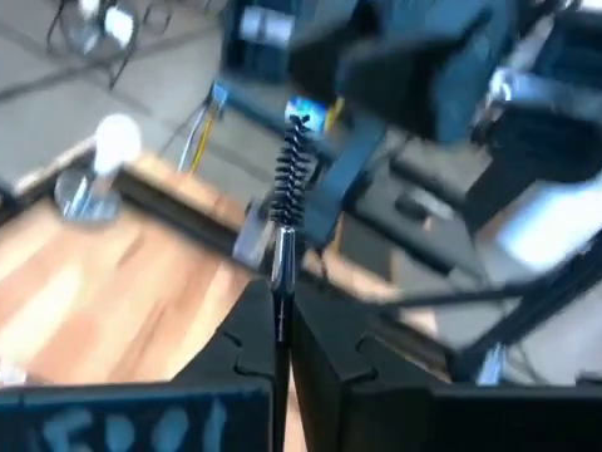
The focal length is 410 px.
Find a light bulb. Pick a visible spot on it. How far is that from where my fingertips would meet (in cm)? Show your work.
Where the fingertips would meet: pixel (285, 300), depth ≈ 11.0 cm
Light bulb: pixel (117, 136), depth ≈ 53.0 cm
Forward = object depth - fingertip depth = 53.0 - 11.0 = 42.0 cm
Right of the fingertips ≈ -18.1 cm
Down from the fingertips ≈ -14.1 cm
Straight-line distance = sqrt(forward^2 + right^2 + down^2) = sqrt(42.0^2 + (-18.1)^2 + (-14.1)^2) = 47.9 cm
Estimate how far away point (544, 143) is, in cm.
17.0
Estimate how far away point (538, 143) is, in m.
0.17
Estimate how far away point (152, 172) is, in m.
0.75
